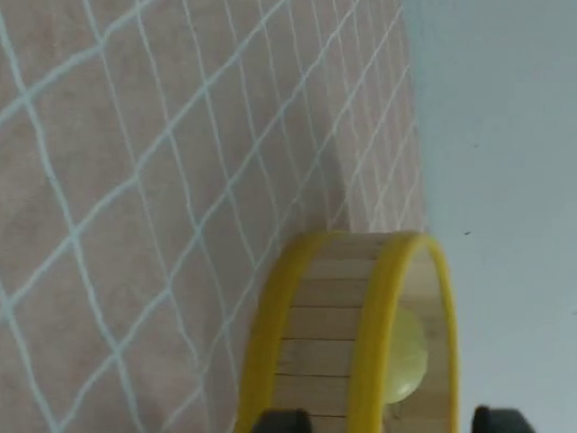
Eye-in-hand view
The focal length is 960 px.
1. What's the length of the vector from the spot at pixel (35, 283) to the spot at pixel (64, 140) (millimeters)? A rough figure will do.
48 millimeters
2. Please give distance of the spot at pixel (399, 123) from the spot at pixel (554, 71). Use millimeters. A rough figure will do.
139 millimeters
3. For the spot at pixel (186, 105) and the spot at pixel (493, 80), which is farther from the camera?
the spot at pixel (493, 80)
4. quick q: the spot at pixel (35, 283) under 190 millimeters from the cam?
no
5. What is the depth value of the spot at pixel (399, 123) (millimeters)? A rough figure will do.
781 millimeters
6. How far is the spot at pixel (286, 97) from me, looking through this camera (millimeters)? A rough figure will do.
523 millimeters
